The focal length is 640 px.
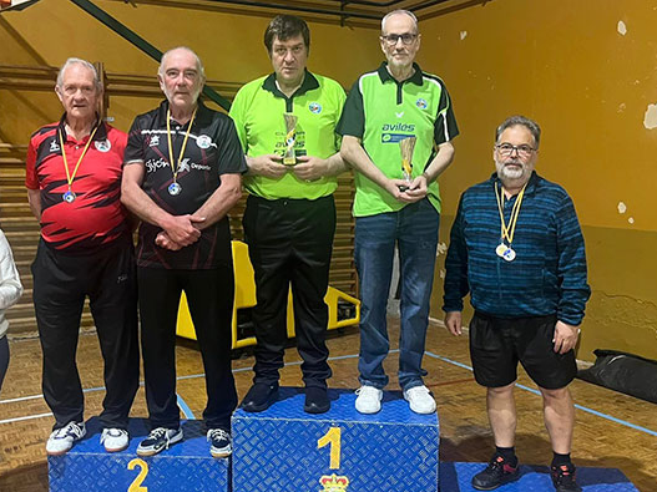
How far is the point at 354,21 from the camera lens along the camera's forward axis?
7.28 meters

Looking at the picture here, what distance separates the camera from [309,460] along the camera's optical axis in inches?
101

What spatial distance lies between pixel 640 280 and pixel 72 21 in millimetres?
5354

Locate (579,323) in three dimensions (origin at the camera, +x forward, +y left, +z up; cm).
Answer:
(250, -94, -29)

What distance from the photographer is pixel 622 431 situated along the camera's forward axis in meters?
3.88

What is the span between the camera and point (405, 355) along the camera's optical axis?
2.82m

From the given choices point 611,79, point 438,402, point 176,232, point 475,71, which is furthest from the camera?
point 475,71

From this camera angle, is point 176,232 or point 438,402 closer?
point 176,232

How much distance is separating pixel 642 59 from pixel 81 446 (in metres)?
4.59

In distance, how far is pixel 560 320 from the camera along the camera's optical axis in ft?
8.33

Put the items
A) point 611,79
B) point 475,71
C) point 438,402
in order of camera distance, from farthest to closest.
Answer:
point 475,71 > point 611,79 > point 438,402

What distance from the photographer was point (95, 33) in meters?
6.03

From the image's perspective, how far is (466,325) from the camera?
636cm

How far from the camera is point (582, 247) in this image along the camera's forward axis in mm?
2534

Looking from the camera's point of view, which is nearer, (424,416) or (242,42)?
(424,416)

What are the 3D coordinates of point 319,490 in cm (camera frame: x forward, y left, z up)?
(258, 4, -98)

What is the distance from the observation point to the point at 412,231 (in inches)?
107

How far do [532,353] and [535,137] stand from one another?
2.77 ft

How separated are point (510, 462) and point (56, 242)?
2063mm

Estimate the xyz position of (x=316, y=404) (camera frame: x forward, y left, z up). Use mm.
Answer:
(2629, 53, -648)

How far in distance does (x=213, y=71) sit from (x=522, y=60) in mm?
2966

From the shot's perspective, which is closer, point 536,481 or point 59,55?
point 536,481

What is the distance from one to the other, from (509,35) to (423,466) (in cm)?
453
